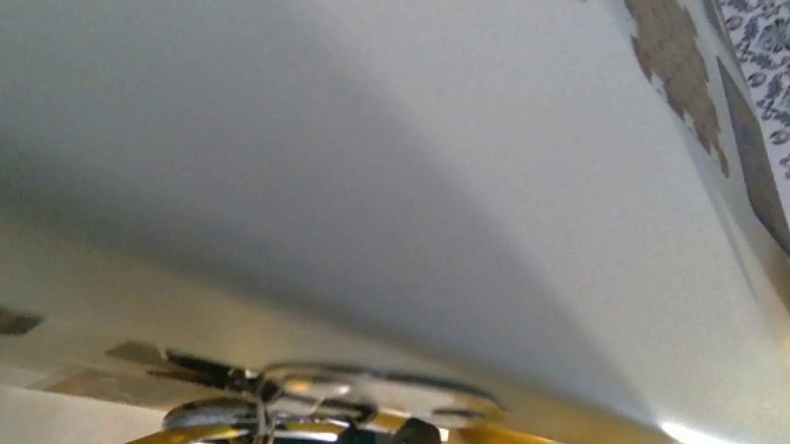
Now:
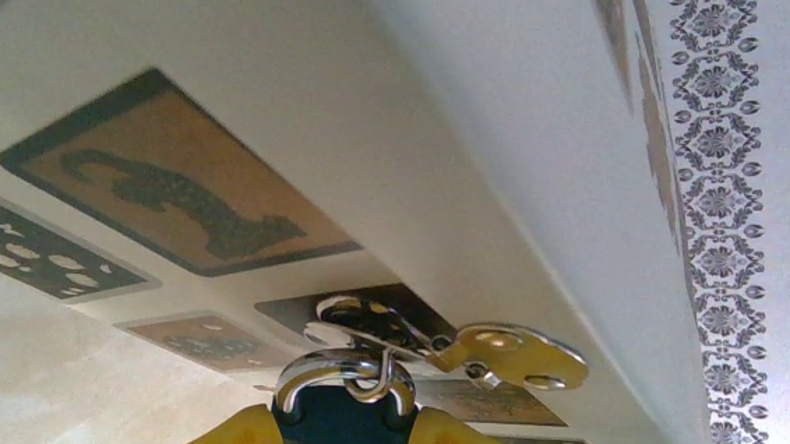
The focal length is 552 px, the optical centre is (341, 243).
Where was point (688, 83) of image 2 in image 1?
[751, 44]
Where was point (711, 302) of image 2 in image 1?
out of view
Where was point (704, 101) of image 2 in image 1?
[775, 57]
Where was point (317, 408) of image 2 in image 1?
moved
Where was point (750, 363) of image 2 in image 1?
out of view
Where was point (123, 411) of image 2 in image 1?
out of view
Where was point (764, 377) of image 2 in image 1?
out of view
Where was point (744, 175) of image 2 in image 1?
out of view
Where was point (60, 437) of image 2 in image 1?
out of view
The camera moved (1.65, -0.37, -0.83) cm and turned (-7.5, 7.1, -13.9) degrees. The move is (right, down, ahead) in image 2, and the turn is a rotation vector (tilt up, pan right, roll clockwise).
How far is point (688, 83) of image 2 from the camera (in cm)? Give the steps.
Match in image 1: (751, 44)
Lens distortion: small
Without the rotation = (751, 44) rotated by (7.5, -7.1, 13.9) degrees = (710, 74)
Shift in x = 710 - 688 = 22 px
Pixels from centre = 710 - 341 = 369 px
Depth = (focal length × move right - pixels from centre × move ahead) / shift = (552 × 1.65 - 369 × (-0.83)) / 22 = (910.8 - (-306.27)) / 22 = 1217.07 / 22 = 55.3 cm
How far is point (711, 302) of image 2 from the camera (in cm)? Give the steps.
Match in image 1: out of view, so can't triangulate
Estimated depth ≈ 55.3 cm
